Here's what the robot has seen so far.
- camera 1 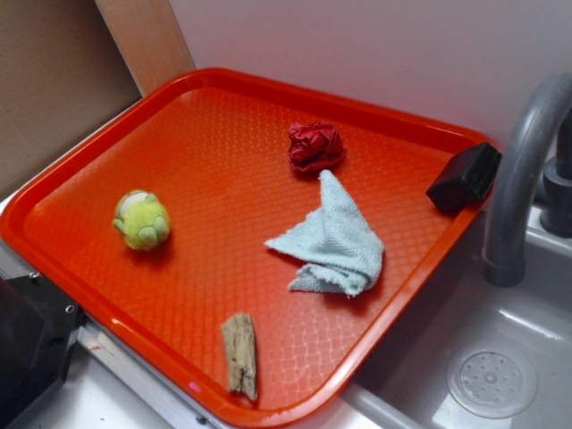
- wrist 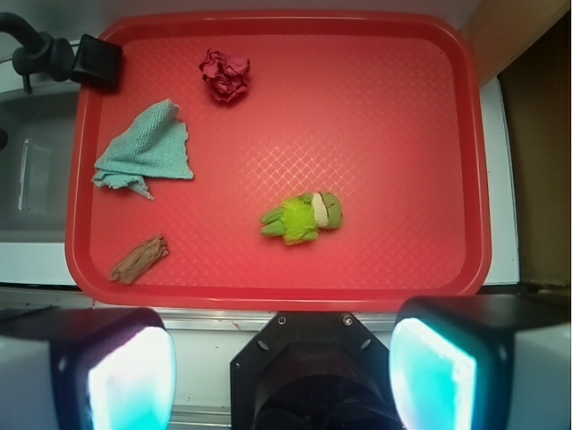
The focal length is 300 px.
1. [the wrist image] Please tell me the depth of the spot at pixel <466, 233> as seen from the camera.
29.0 cm
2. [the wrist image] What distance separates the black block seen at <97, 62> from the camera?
28.9 cm
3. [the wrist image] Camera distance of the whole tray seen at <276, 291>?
28.8 cm
